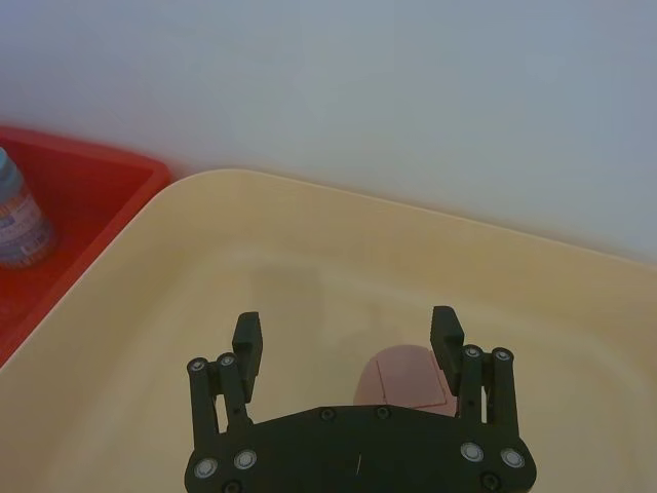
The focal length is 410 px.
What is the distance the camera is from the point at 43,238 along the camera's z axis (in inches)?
11.69

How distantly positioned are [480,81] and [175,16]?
174 mm

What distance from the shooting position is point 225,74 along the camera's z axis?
0.247m

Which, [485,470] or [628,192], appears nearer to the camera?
[485,470]

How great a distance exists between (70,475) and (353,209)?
0.217 meters

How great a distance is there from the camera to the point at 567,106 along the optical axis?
0.205 meters

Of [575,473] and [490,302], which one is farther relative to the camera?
[490,302]

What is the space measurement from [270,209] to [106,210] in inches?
5.73

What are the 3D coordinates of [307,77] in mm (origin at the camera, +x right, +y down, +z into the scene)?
(-13, -98, 234)

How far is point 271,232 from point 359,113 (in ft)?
0.368

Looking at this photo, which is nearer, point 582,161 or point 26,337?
point 26,337

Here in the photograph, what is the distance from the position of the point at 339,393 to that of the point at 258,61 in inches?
8.18

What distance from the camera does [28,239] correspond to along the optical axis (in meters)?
0.287

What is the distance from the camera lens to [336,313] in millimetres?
292

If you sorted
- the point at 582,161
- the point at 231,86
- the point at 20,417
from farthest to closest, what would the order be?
the point at 231,86
the point at 582,161
the point at 20,417

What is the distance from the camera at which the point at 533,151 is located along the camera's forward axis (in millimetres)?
229

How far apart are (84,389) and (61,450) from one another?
30 mm

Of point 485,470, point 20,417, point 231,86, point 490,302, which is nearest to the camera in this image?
point 485,470

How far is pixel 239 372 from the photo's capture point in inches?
5.59

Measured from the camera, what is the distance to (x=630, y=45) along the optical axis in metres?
0.179

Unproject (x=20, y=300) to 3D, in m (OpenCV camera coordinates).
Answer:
(-0.220, 0.039, 0.283)

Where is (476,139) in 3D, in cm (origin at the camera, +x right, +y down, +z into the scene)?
(8.5, -6.2, 23.3)

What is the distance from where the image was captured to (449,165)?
25.0 cm
